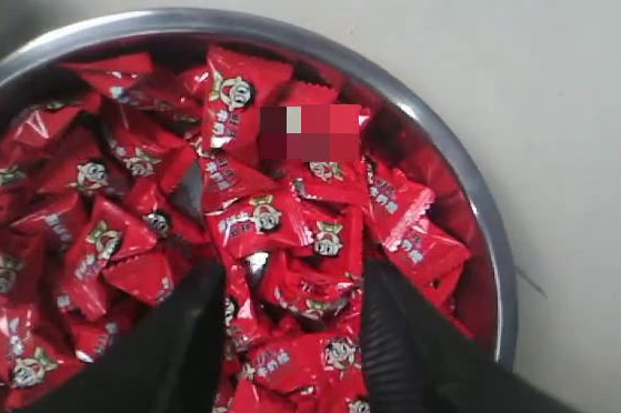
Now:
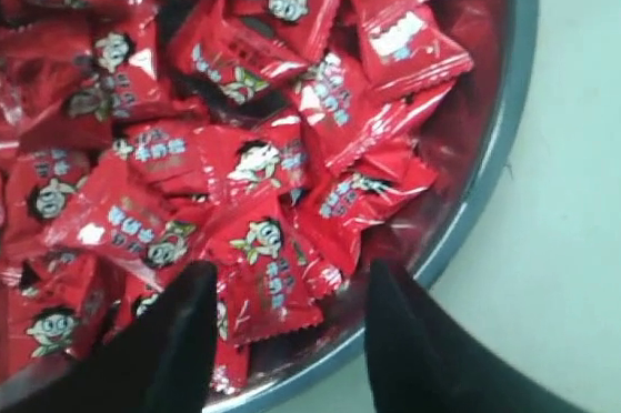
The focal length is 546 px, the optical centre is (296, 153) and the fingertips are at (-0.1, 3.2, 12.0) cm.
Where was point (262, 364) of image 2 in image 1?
out of view
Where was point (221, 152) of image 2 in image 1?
[314, 354]
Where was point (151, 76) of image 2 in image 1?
[252, 319]
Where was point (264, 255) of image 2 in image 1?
out of view
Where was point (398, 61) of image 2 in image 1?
[417, 262]
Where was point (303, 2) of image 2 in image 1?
[337, 241]
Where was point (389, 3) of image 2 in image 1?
[396, 225]
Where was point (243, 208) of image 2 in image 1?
[341, 392]
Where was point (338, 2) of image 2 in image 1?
[361, 234]
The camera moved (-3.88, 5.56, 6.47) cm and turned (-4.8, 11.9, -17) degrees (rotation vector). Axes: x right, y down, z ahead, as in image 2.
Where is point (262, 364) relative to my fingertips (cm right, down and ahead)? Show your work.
In image 1: out of view, so can't triangulate
Depth by eye ≈ 16.4 cm
Right of the camera = (x − centre x) × depth / focal length = (262 − 296) × 16.4 / 546 = -1.0 cm
Down from the camera = (y − centre y) × depth / focal length = (364 − 153) × 16.4 / 546 = 6.3 cm
Offset = (right, down, depth) − fingertips = (-1.0, 6.3, 16.4) − (-0.1, 3.2, 12.0) = (-0.9, 3.1, 4.4) cm
Would closing now pinch that exact spot? no
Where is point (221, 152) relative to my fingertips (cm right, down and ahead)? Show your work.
In image 1: (314, 354)
Lens distortion: small
With the camera's turn undone = (314, 354) rotated by (4.8, -11.9, 17) degrees = (149, 288)
Disparity in y = 288 − 152 = 136 px
Pixels from centre = 288 − 153 = 135 px
Depth = (focal length × move down − pixels from centre × move ahead) / disparity = (546 × 5.56 − 135 × 6.47) / 136 = (3035.76 − 873.45) / 136 = 2162.31 / 136 = 15.9 cm
Right of the camera = (x − centre x) × depth / focal length = (221 − 296) × 15.9 / 546 = -2.2 cm
Down from the camera = (y − centre y) × depth / focal length = (152 − 153) × 15.9 / 546 = 0.0 cm
Offset = (right, down, depth) − fingertips = (-2.2, 0.0, 15.9) − (-0.1, 3.2, 12.0) = (-2.1, -3.2, 3.9) cm
Would closing now pinch that exact spot? no
